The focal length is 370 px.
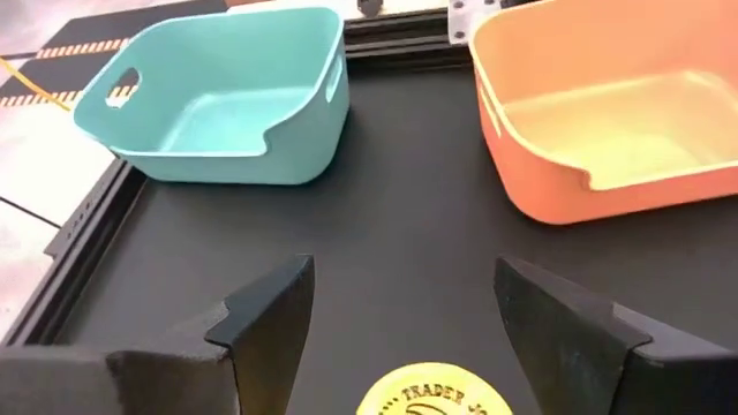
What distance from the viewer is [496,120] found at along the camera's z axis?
23.0 centimetres

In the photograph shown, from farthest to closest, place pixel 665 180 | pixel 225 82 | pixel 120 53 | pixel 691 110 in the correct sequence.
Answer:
pixel 225 82 > pixel 120 53 > pixel 691 110 > pixel 665 180

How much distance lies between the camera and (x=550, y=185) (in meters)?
0.203

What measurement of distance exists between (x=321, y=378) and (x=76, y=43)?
3376 millimetres

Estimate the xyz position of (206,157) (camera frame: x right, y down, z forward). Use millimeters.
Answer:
(-122, -40, 275)

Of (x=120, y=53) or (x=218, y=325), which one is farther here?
(x=120, y=53)

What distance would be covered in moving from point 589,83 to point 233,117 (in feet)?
1.052

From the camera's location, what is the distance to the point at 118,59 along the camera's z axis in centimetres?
32.0

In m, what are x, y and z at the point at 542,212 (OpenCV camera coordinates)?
(0.104, 0.001, 0.227)

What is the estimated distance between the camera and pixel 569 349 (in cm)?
7.2

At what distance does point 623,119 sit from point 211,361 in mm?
319

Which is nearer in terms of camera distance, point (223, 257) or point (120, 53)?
point (223, 257)

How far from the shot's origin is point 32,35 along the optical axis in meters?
2.811

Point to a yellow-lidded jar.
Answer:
(435, 395)

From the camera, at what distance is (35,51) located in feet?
8.674

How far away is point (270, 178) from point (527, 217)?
0.620 feet

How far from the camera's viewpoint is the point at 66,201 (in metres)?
1.654

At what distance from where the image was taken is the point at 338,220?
27.8 cm
